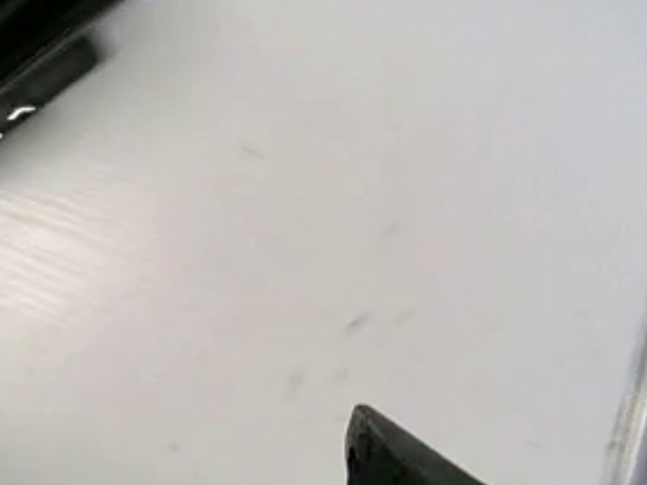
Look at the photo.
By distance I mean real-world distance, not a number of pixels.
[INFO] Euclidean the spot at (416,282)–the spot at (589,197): 12 centimetres
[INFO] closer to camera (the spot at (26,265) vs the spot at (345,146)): the spot at (26,265)
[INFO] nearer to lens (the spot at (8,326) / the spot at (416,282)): the spot at (8,326)
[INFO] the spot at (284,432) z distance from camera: 43 centimetres
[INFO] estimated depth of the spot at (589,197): 52 centimetres
